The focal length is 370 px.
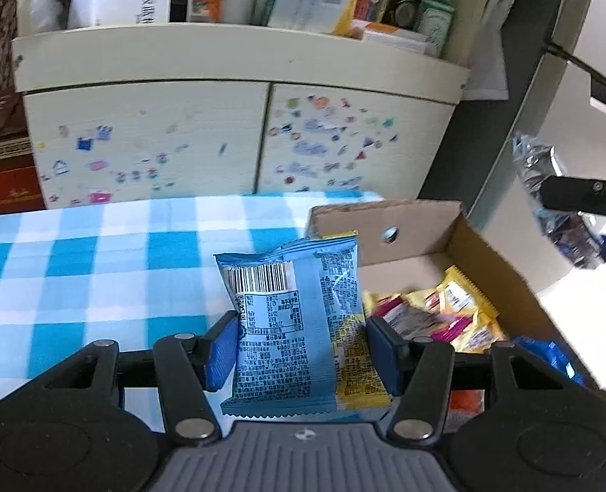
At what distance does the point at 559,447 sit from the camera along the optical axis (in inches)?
1.83

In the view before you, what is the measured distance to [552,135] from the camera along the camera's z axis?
1.343 feet

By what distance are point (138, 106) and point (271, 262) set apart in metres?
0.272

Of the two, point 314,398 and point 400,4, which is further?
point 400,4

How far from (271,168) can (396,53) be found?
0.204 m

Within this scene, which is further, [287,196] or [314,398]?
[287,196]

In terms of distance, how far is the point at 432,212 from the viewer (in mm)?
373

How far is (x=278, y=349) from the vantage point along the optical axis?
0.470ft

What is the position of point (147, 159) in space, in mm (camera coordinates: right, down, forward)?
(-170, -94, 373)

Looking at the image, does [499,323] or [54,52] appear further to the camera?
[499,323]

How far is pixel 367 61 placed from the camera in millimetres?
375

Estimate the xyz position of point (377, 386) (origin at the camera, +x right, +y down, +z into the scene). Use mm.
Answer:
(29, 56, 138)

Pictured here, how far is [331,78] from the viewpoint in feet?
1.238

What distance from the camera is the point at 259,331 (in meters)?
0.146

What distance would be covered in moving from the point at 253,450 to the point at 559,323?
0.996 m

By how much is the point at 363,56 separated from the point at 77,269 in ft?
1.230

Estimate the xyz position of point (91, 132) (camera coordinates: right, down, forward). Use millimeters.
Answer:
(-220, -116, 326)

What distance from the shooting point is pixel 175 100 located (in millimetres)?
338

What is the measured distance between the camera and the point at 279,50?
13.23 inches

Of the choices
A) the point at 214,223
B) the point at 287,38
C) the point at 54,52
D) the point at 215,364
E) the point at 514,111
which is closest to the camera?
the point at 215,364

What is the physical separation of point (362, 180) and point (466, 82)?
22.2cm

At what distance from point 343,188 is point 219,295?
24.6 cm

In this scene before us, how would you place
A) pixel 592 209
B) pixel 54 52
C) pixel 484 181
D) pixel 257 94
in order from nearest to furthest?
pixel 592 209
pixel 54 52
pixel 257 94
pixel 484 181
